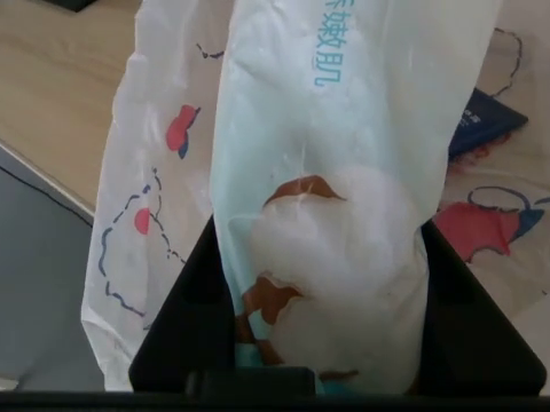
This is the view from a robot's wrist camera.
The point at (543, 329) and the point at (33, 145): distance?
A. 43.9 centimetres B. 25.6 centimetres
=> A. 43.9 centimetres
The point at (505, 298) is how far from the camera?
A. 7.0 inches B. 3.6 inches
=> A. 7.0 inches
